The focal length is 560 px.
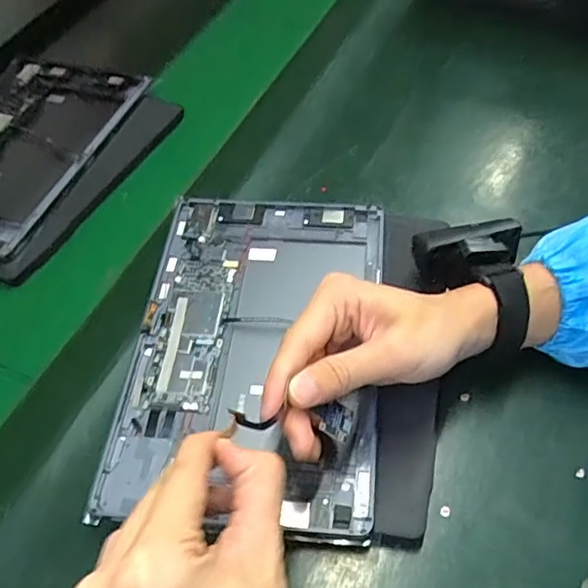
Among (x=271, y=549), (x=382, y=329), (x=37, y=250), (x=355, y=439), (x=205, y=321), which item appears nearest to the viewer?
(x=271, y=549)

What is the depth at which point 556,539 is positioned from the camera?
12.40 inches

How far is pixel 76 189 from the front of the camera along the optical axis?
52.4cm

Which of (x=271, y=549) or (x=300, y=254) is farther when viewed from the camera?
(x=300, y=254)

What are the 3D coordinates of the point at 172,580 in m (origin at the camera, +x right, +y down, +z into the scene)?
(-0.040, 0.097, 0.181)

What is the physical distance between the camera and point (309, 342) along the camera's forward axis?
29.0 centimetres

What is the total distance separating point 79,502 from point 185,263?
0.185m

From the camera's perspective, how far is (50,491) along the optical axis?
359 mm

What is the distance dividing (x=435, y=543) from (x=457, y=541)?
0.53 inches

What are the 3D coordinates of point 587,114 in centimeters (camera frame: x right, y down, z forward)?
(29.0, -17.4, 54.8)

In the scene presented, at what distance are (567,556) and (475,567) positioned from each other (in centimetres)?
5.7

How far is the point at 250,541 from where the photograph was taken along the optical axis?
8.70 inches

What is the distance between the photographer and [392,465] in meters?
0.334

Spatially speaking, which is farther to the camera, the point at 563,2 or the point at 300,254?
the point at 563,2

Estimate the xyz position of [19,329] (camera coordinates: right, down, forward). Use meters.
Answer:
(-0.212, 0.030, 0.444)

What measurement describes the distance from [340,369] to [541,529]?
16.8cm

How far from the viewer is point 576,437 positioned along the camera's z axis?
0.352 m

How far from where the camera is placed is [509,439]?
357mm

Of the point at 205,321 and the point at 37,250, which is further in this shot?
the point at 37,250

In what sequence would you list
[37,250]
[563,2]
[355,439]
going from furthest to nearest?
[563,2]
[37,250]
[355,439]

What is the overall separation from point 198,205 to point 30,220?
15.5 cm

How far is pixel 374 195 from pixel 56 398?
0.993 feet

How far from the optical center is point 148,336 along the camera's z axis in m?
0.395
